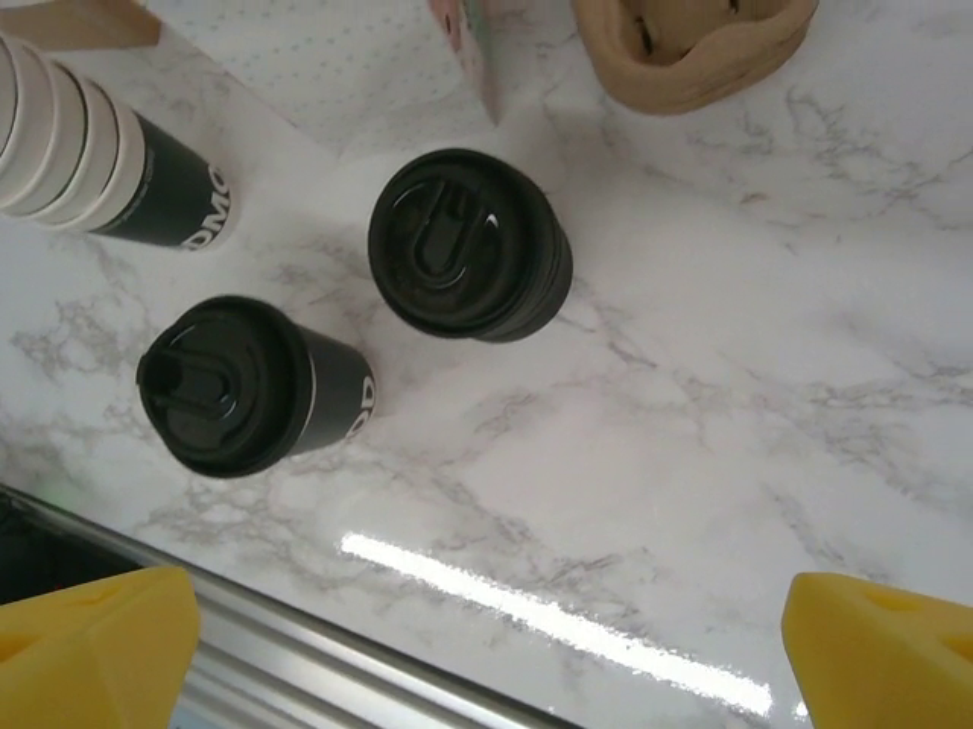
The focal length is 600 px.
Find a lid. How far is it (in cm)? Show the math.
Location: (224, 375)
Edges: (184, 316), (279, 459)
Size in the image = sqrt((279 - 184)^2 + (459 - 316)^2) = 172 px
Physical size ≈ 8.1 cm
Distance from the camera = focal length * physical size / size in the image = 600 * 8.1 / 172 = 28.3 cm
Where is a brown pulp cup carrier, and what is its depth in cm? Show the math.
Location: (684, 75)
Edges: (590, 56), (789, 56)
Size in the image = 789 - 590 = 199 px
Physical size ≈ 9.3 cm
Distance from the camera = focal length * physical size / size in the image = 600 * 9.3 / 199 = 28.0 cm
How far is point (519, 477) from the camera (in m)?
0.355
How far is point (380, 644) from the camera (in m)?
0.376
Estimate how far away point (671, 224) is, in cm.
33.9
